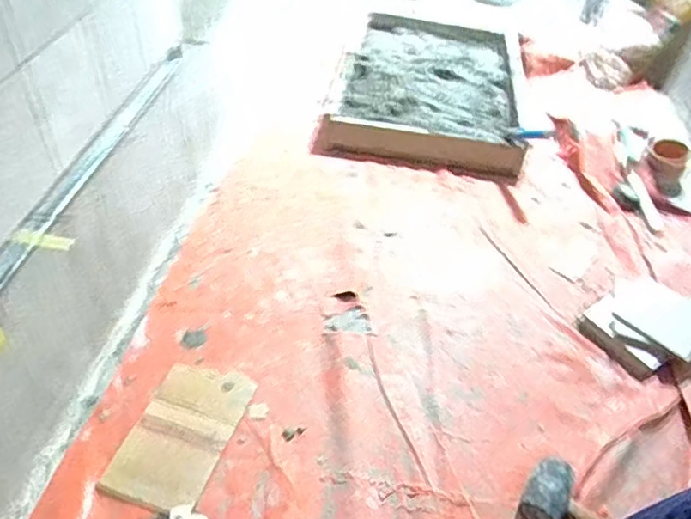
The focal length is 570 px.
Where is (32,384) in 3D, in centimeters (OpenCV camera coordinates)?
(-42.7, 17.0, 77.6)

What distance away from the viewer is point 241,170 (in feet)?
4.64

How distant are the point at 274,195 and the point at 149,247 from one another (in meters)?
0.34

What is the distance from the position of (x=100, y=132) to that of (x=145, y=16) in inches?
9.19

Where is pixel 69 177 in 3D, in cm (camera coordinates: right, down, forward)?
(-37.4, -11.1, 77.1)

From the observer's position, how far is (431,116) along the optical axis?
1611 millimetres

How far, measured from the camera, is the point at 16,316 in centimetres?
71.6

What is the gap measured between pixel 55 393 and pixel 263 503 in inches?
13.69

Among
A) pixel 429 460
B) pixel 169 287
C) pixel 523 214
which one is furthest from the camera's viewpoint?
pixel 523 214

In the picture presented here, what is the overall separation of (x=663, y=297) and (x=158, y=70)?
42.79 inches

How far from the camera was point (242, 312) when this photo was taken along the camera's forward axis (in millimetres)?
1095

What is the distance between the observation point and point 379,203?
136.0 cm

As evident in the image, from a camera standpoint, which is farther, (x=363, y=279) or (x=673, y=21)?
(x=673, y=21)

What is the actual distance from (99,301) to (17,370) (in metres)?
0.22

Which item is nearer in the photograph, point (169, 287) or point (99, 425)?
point (99, 425)

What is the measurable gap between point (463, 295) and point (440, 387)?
0.23 meters

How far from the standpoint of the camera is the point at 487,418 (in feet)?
3.18

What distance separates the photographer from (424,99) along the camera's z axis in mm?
1674

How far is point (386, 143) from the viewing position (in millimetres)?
1535

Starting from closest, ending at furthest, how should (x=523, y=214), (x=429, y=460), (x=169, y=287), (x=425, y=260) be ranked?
(x=429, y=460) < (x=169, y=287) < (x=425, y=260) < (x=523, y=214)

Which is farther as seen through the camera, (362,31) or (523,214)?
(362,31)

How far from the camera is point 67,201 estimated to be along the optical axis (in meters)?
0.78

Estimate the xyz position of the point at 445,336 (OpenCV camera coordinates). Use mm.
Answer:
(191, 146, 1083)
